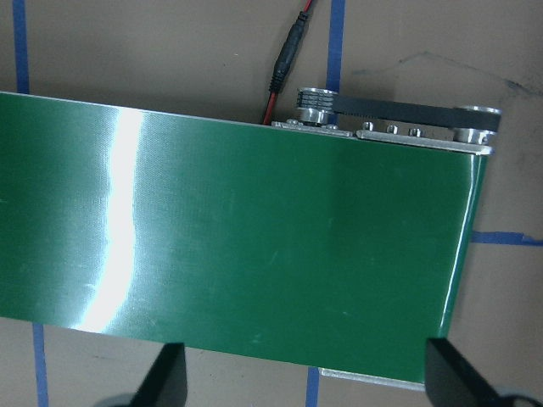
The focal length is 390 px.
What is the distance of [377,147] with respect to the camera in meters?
0.233

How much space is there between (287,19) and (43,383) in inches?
15.03

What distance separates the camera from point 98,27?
299 mm

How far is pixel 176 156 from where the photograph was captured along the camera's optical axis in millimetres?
243

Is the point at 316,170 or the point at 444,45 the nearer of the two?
the point at 316,170

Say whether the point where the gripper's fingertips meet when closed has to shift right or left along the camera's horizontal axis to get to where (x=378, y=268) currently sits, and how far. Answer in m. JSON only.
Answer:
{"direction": "right", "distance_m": 0.054}

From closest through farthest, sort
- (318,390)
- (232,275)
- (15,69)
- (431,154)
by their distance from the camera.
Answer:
1. (431,154)
2. (232,275)
3. (15,69)
4. (318,390)

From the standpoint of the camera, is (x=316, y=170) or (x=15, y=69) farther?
(x=15, y=69)

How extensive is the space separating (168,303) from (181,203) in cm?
6.8

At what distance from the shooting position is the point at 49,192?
25.2 centimetres

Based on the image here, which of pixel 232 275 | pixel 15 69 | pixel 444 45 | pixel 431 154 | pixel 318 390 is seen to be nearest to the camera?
pixel 431 154

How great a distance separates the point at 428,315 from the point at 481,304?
0.338 feet

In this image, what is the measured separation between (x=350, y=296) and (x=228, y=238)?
3.40 inches

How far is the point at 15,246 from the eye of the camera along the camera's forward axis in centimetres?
25.8

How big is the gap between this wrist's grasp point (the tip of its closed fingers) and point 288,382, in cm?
21.1

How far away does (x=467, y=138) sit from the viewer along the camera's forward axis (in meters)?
0.232

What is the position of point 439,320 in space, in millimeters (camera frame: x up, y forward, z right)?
(-77, 250, 104)

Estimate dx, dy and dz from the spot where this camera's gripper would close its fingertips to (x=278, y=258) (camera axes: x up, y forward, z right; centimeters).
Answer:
(2.3, 9.0, -1.0)

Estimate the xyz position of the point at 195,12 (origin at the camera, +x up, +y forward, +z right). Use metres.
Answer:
(0.141, 0.293, -0.061)

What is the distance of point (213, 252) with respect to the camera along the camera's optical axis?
252mm

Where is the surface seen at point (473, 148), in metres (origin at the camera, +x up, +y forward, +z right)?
(0.031, 0.231, 0.116)

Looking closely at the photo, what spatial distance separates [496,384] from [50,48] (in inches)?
18.03

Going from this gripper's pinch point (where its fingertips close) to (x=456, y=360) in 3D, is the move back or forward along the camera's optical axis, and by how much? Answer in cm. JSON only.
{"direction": "back", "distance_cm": 3.5}

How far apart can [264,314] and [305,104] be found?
14.0 cm

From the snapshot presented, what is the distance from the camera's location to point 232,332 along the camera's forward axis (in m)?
0.258

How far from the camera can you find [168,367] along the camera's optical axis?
125mm
